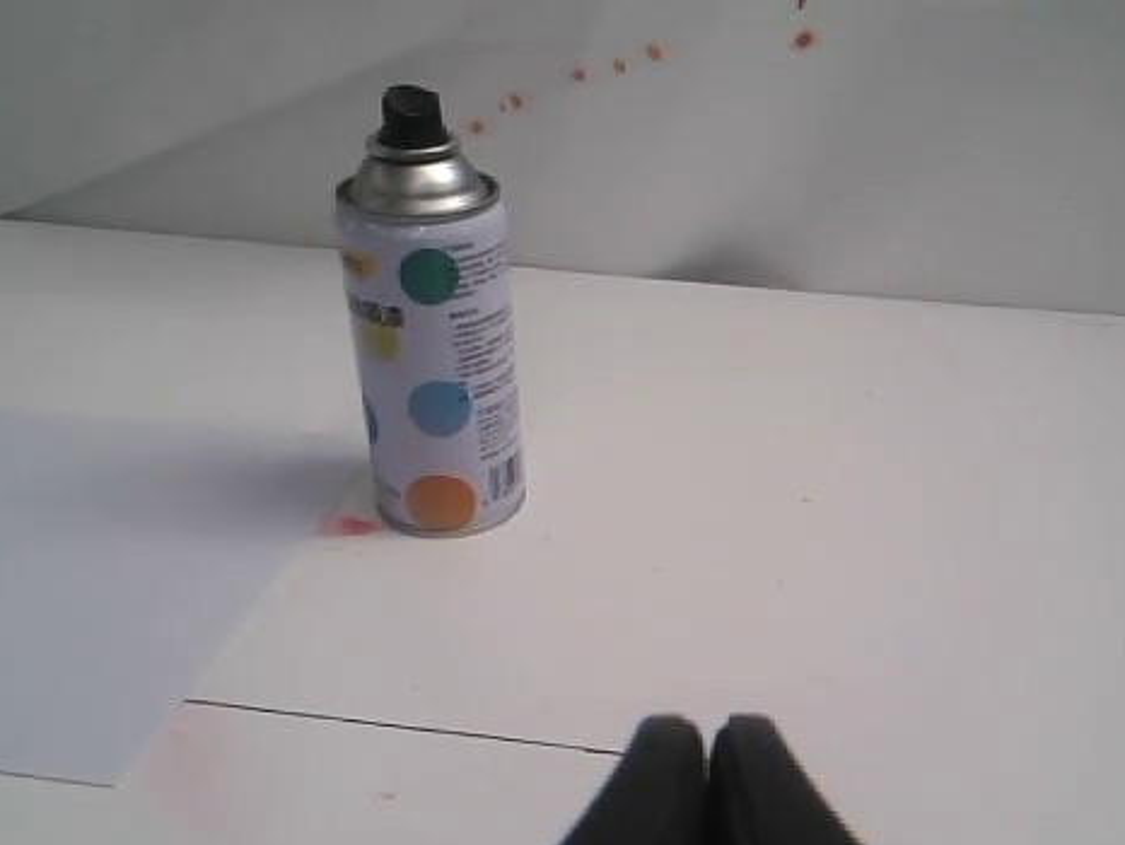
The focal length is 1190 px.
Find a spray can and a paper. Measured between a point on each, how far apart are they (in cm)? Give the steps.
Spray can: at (428, 365), depth ≈ 44.1 cm
Paper: at (66, 583), depth ≈ 45.1 cm
Difference across the image ≈ 15.9 cm
Depth difference = 45.1 - 44.1 = 1.0 cm
Straight-line distance = √(difference across the image² + depth difference²) = √(15.9² + 1.0²) = 15.9 cm
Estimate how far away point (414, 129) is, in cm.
41.3
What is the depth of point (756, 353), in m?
0.640
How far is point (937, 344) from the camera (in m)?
0.659
